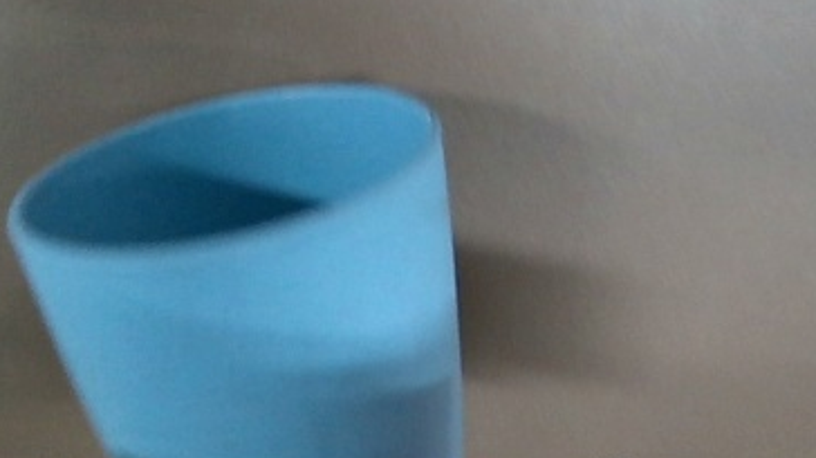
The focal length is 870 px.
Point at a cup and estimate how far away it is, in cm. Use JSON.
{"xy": [238, 261], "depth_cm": 12.4}
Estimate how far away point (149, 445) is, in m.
0.140
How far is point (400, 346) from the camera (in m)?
0.141
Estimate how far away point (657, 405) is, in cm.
20.7
